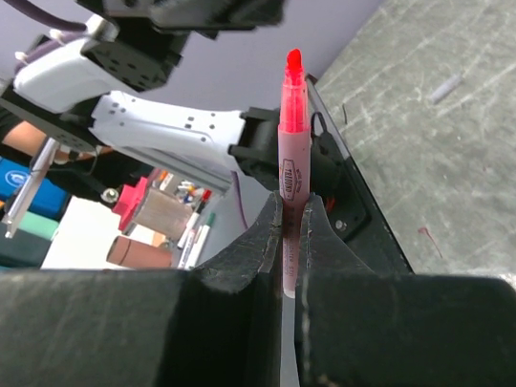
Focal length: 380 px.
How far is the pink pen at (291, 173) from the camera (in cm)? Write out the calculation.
True size ~ 1.0 cm
Edges: (279, 173), (309, 173)
Size in the image = 309 - 279 = 30 px
Distance from the camera = focal length * true size / size in the image = 380 * 1.0 / 30 = 12.7 cm
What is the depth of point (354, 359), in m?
0.030
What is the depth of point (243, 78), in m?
0.717
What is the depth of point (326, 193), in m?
0.489
